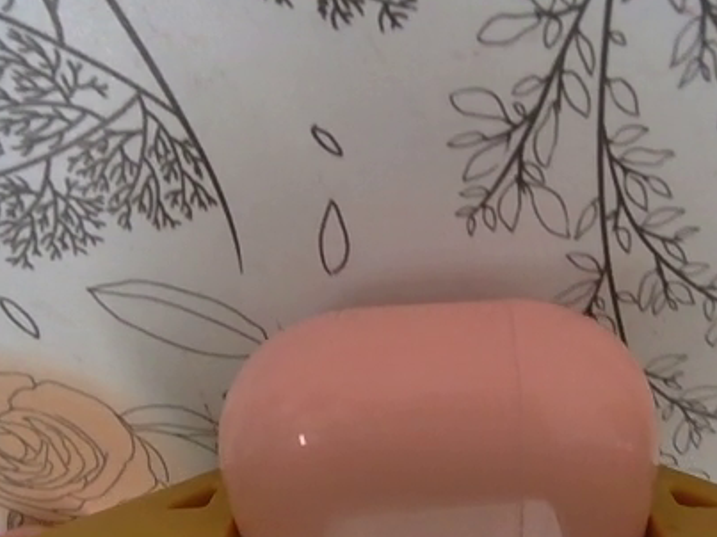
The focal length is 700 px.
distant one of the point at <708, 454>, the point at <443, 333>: the point at <708, 454>
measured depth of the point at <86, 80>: 6.9 cm
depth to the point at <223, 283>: 8.0 cm
